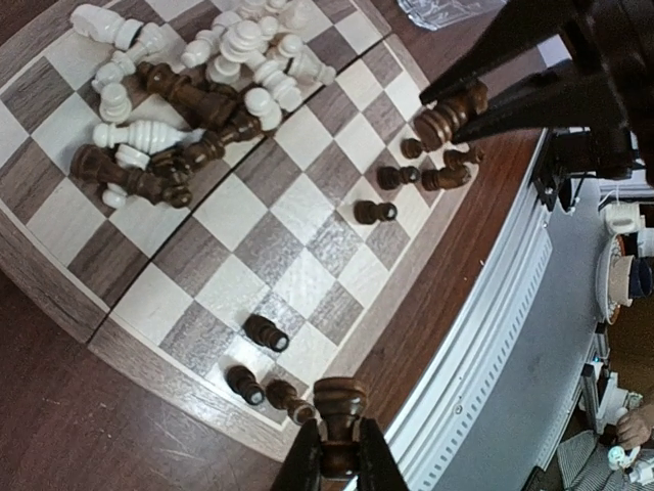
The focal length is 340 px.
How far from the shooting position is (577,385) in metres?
0.594

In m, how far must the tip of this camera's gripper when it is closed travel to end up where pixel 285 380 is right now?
0.105

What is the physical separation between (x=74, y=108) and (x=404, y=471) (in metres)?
0.378

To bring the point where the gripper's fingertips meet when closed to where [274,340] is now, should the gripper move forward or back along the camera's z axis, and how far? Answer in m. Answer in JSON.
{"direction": "forward", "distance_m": 0.067}

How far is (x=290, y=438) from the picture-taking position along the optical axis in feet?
0.638

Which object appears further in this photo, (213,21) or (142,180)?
(213,21)

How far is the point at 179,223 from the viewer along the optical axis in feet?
0.510

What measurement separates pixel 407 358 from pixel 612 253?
631mm

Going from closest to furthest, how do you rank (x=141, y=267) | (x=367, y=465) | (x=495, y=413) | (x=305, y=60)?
(x=367, y=465) < (x=141, y=267) < (x=305, y=60) < (x=495, y=413)

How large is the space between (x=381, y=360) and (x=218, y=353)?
141mm

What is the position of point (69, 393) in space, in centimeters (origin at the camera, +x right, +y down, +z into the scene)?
(-14.9, 7.7, 14.3)

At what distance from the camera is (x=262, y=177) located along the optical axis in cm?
17.8

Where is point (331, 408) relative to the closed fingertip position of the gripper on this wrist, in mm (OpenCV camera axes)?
(-2, -12, -7)

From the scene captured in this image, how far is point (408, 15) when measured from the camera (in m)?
0.270

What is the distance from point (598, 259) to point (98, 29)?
0.855 meters

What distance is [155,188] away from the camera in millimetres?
125

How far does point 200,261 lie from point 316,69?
0.124m

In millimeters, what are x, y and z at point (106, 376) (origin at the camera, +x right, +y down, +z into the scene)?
(-129, 68, 156)

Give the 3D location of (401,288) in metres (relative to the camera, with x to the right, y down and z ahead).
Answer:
(0.045, 0.023, 0.238)

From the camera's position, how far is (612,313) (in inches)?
23.90

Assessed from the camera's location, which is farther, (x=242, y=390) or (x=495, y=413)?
(x=495, y=413)

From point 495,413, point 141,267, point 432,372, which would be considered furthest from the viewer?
point 495,413

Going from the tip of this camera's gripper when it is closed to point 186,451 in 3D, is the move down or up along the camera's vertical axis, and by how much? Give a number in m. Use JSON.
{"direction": "down", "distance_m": 0.071}

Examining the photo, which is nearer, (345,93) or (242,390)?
(242,390)

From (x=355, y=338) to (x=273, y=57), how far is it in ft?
0.577

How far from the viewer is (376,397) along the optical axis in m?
0.264

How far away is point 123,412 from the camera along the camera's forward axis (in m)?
0.160
